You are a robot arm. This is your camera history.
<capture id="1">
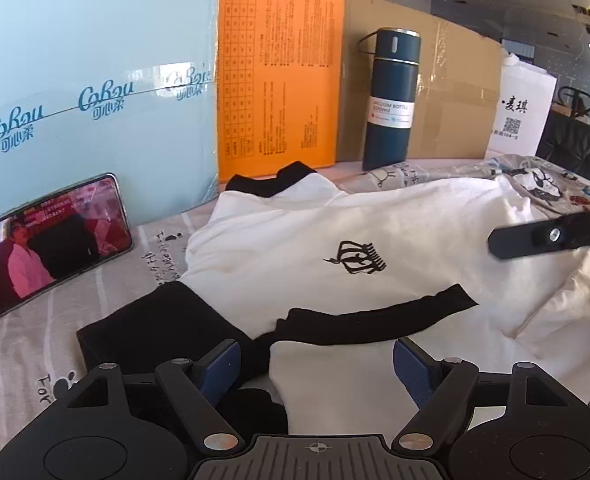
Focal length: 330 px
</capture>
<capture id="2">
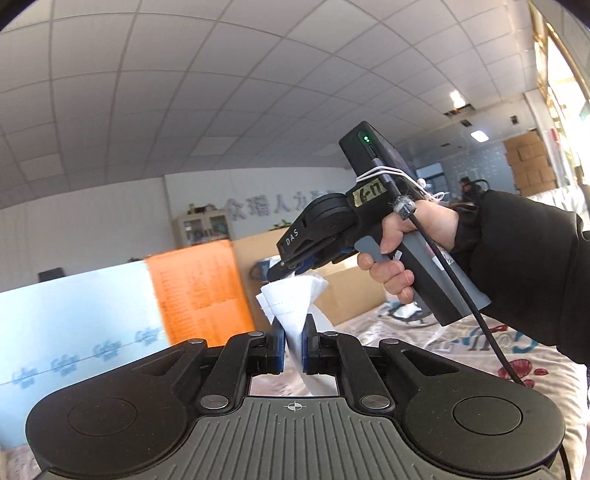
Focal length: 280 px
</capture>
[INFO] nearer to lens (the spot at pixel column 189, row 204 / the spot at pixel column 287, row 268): the spot at pixel column 287, row 268
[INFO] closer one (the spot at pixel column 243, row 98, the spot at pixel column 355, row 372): the spot at pixel column 355, row 372
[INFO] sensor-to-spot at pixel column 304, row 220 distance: 21.7 cm
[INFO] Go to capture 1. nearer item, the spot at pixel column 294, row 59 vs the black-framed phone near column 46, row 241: the black-framed phone near column 46, row 241
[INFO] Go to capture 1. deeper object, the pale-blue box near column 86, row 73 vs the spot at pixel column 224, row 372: the pale-blue box near column 86, row 73
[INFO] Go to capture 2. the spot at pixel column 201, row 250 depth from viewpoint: 54.8 cm
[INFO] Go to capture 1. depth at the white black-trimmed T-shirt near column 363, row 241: 25.3 cm
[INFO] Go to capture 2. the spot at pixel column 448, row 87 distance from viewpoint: 289.2 cm
